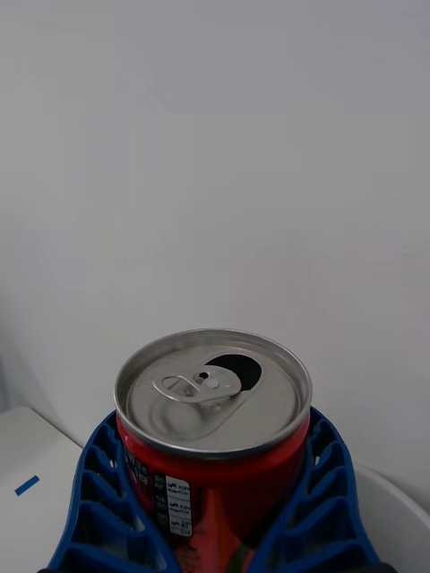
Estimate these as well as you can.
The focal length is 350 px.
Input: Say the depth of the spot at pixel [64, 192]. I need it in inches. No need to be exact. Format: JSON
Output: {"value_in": 15}
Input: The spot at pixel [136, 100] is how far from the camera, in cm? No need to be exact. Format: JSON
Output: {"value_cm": 27}
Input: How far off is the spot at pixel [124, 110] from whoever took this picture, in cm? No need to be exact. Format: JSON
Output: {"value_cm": 29}
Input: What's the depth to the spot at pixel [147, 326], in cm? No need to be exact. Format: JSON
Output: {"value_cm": 37}
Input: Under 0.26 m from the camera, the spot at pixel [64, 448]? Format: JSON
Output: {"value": false}
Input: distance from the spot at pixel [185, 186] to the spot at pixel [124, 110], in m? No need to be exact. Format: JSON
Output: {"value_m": 0.08}
